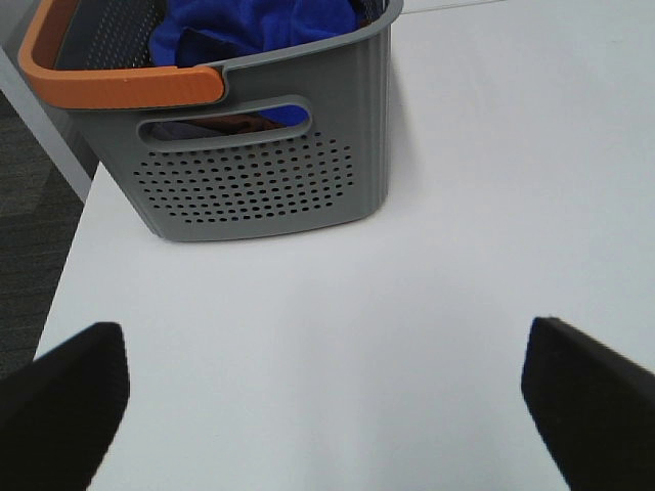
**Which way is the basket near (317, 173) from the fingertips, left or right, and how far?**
Around 0.002 m left.

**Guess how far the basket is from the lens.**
I'd estimate 0.401 m.

